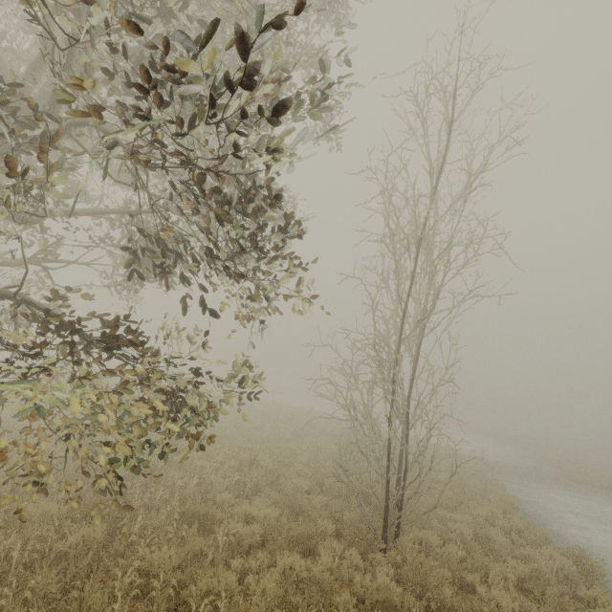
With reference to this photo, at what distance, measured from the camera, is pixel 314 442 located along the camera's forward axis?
1708 centimetres

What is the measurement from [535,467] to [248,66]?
3485 centimetres

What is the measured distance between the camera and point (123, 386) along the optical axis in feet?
13.2

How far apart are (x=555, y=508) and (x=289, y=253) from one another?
60.9 feet

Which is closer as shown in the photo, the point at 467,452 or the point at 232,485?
the point at 232,485

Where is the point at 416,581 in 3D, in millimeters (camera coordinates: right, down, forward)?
(2015, 5033, 5582)

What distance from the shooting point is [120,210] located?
7.17m

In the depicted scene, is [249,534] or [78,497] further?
[249,534]

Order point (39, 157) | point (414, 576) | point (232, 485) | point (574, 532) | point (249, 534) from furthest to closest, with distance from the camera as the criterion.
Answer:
1. point (574, 532)
2. point (232, 485)
3. point (249, 534)
4. point (414, 576)
5. point (39, 157)

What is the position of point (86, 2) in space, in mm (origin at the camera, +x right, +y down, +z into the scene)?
(-1542, -2134, 2150)

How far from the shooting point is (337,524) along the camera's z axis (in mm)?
8023

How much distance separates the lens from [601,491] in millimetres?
20172

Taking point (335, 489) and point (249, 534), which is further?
point (335, 489)

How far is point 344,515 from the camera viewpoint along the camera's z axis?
7.69 metres

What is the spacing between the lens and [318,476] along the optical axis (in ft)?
33.7

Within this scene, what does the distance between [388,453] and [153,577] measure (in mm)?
4954

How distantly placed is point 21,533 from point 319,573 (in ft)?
18.3

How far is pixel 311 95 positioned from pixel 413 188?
428cm

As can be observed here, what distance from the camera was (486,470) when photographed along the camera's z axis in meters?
20.3

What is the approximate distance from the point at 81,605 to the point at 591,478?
31421 millimetres

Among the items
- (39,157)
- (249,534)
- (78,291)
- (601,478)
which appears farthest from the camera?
(601,478)
